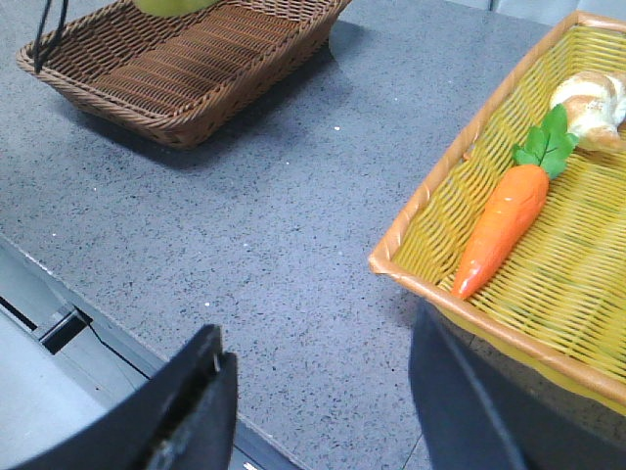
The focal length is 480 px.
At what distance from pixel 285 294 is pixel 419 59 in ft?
1.235

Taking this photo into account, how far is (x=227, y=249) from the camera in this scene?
0.404 m

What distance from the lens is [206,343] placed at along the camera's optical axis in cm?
9.9

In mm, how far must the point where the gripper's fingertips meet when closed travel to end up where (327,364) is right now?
225

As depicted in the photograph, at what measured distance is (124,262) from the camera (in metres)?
0.398

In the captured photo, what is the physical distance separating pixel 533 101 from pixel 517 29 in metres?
0.240

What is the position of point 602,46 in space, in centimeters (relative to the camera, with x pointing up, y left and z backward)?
(17.5, -28.8, -47.9)

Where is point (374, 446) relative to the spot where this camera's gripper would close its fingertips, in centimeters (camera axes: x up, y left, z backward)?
(-10.3, -3.6, -17.8)

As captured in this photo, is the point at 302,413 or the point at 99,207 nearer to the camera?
the point at 302,413

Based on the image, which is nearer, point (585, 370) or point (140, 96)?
point (585, 370)

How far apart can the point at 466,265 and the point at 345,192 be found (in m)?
0.138

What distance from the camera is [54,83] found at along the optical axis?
47.0 cm

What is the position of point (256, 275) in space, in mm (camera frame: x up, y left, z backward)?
(-42, 43, -384)

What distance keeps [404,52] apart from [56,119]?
41.9 centimetres

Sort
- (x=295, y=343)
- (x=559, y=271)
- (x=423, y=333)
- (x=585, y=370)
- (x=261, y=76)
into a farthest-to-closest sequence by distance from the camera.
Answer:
(x=261, y=76), (x=559, y=271), (x=295, y=343), (x=585, y=370), (x=423, y=333)

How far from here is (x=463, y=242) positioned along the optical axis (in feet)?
1.225

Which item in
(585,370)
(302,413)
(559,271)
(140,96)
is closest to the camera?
(585,370)

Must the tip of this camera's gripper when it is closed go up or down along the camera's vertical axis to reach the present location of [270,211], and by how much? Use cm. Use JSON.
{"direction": "up", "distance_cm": 4.2}

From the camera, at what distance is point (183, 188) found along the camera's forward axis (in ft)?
1.497

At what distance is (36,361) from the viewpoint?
1226 millimetres

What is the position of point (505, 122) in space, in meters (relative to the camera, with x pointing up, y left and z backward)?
(0.089, -0.173, -0.430)

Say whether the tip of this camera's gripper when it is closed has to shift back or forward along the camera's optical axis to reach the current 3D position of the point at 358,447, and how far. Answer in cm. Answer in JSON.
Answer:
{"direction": "forward", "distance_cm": 17.8}

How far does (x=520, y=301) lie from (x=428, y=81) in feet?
1.010

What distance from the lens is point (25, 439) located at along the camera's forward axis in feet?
3.609

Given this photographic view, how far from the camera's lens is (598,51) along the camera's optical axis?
483 millimetres

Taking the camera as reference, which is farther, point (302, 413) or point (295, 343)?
point (295, 343)

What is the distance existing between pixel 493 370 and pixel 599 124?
0.412m
